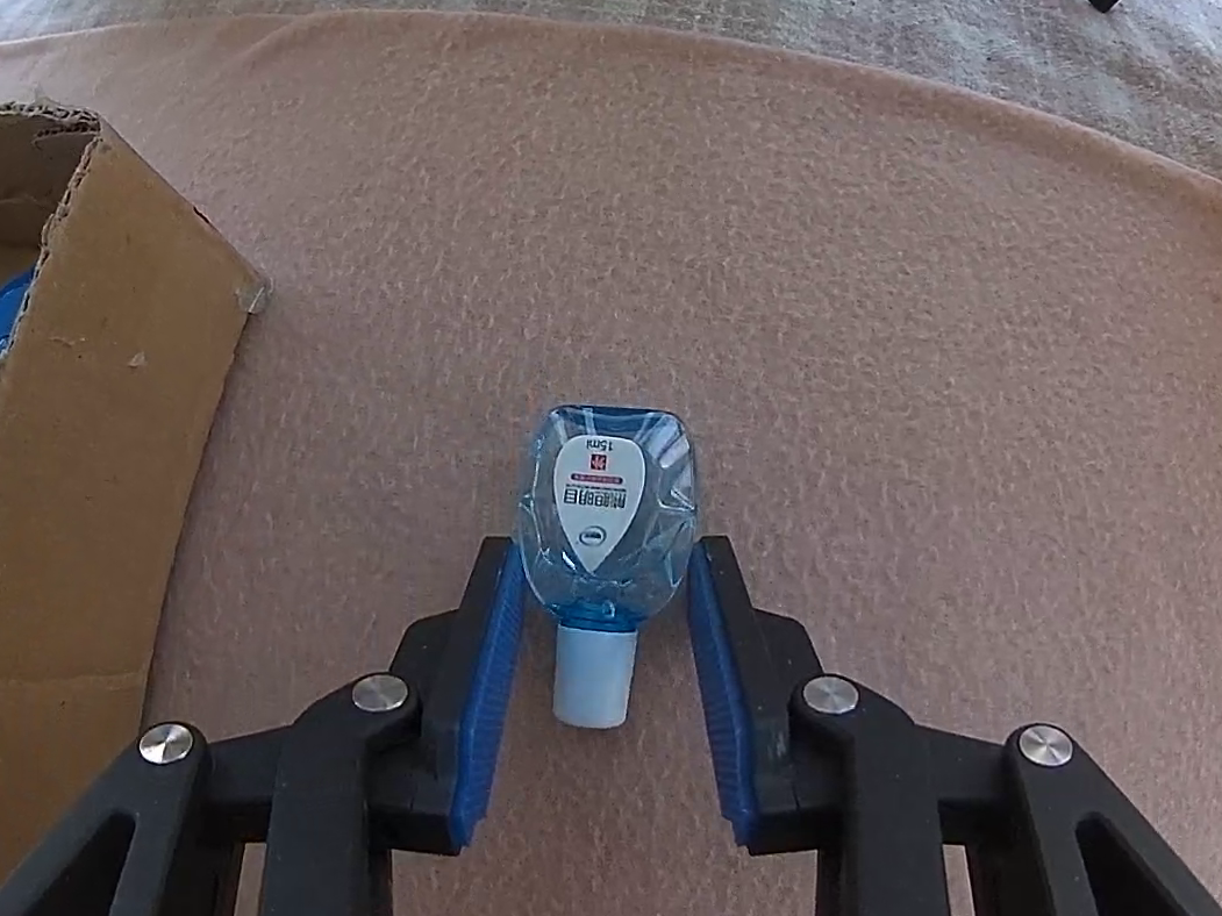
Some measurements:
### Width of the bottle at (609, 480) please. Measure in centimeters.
2.6 cm

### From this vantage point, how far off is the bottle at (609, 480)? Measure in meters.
0.112 m

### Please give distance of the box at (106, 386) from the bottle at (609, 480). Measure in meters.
0.091 m

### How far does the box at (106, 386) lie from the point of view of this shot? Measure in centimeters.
10.6 cm

